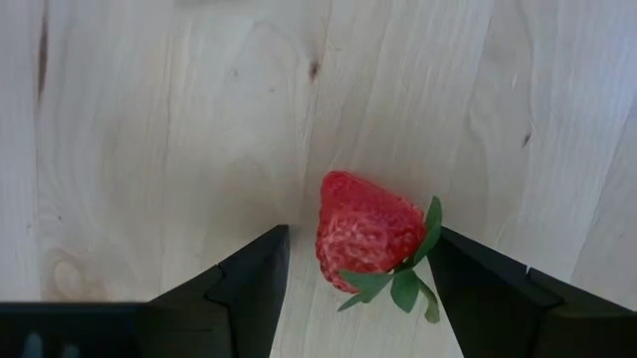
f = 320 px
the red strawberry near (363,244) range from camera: 3.2 inches
